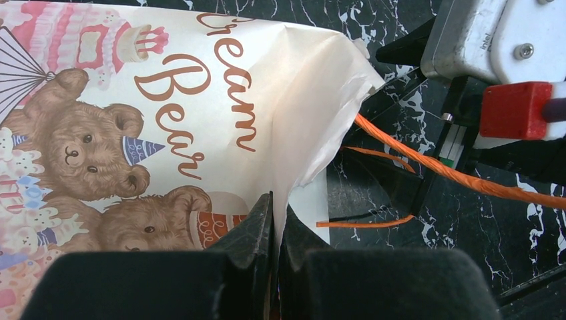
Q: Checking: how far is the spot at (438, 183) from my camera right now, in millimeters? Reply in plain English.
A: Measured from the camera, the spot at (438, 183) is 307 millimeters away.
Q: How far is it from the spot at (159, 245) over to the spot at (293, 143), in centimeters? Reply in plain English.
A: The straight-line distance between the spot at (159, 245) and the spot at (293, 143) is 10.2 centimeters.
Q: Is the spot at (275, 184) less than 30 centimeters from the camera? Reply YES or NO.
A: YES
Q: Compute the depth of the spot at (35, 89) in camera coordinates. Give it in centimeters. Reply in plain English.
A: From where the picture was taken, the spot at (35, 89) is about 18.8 centimeters away.
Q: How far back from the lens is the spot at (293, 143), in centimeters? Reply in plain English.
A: The distance between the lens and the spot at (293, 143) is 13.3 centimeters.
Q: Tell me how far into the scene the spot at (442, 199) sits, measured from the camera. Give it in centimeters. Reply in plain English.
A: Looking through the camera, the spot at (442, 199) is about 30.9 centimeters away.
